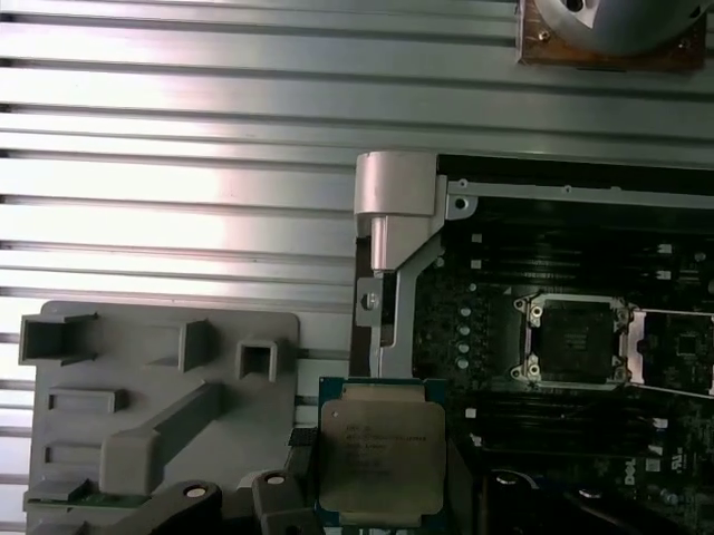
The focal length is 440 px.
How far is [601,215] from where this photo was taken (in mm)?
264

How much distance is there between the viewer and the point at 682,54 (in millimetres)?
373

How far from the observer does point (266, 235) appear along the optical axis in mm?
380

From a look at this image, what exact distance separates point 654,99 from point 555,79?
0.088m

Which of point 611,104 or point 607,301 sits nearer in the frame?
point 607,301

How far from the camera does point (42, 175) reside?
1.251ft

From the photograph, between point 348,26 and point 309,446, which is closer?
point 309,446

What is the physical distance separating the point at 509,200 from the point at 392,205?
0.191 feet

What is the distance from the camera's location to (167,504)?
0.094 meters

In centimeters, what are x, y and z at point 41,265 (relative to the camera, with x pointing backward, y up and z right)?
(-38.0, 0.6, -27.1)

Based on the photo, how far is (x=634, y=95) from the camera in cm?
38.2

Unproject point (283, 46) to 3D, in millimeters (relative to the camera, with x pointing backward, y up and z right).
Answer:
(-384, 197, -62)

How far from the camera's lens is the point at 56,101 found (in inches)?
15.08

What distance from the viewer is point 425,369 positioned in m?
0.353

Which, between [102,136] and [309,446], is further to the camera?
[102,136]

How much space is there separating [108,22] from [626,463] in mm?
574

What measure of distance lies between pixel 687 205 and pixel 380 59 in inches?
10.62

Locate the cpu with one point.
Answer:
[379, 449]
